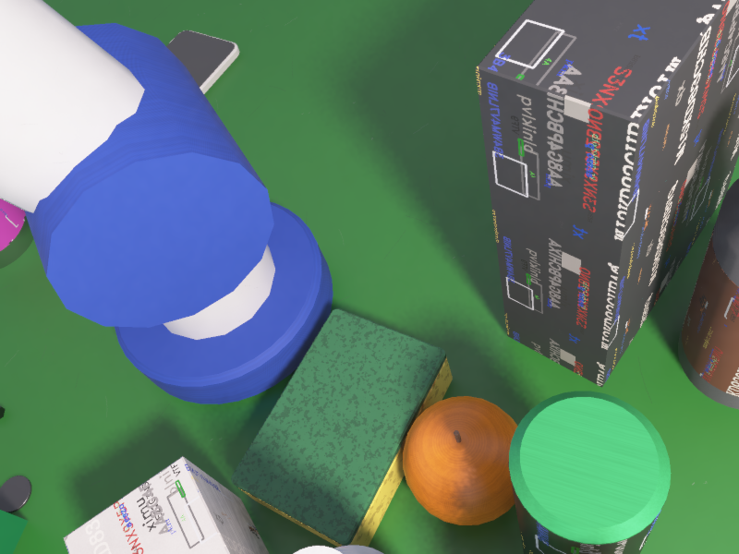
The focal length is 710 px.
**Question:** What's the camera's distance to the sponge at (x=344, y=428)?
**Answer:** 0.37 m.

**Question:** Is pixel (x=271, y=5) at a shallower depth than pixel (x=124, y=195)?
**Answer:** No.

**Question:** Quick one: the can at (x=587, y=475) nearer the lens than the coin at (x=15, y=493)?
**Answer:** Yes.

